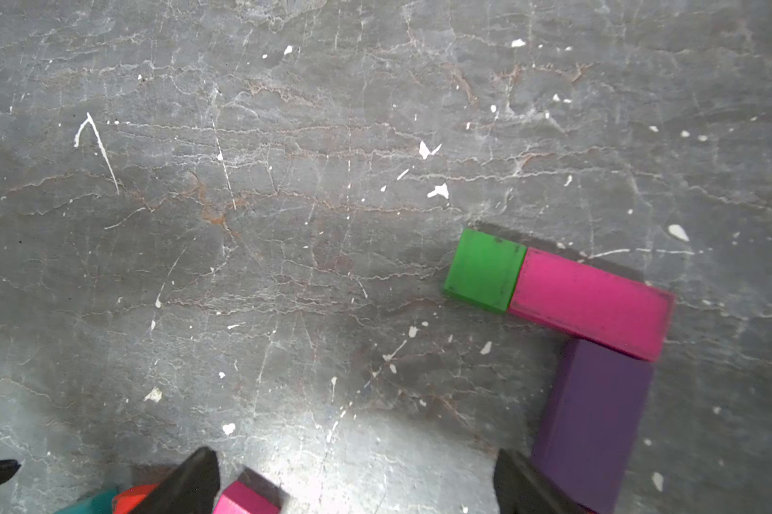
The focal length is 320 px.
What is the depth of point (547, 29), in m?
0.172
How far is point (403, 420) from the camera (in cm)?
15.7
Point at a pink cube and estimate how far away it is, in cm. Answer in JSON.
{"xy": [567, 296], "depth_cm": 13.9}
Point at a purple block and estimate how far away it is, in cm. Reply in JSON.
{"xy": [595, 405], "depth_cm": 13.1}
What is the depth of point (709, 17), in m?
0.158
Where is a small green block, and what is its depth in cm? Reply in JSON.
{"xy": [488, 259], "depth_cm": 14.7}
